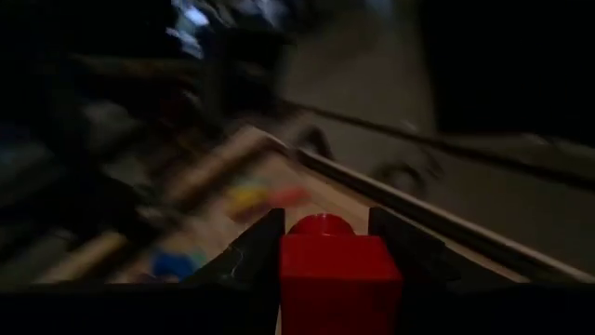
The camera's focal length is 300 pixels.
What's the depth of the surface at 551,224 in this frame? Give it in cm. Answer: 124.1
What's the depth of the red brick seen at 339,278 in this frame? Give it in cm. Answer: 7.4
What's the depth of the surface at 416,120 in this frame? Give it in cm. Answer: 207.7
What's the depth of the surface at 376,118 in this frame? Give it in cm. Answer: 227.3
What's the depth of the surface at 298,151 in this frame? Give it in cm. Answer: 69.5
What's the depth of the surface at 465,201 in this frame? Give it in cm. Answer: 147.7
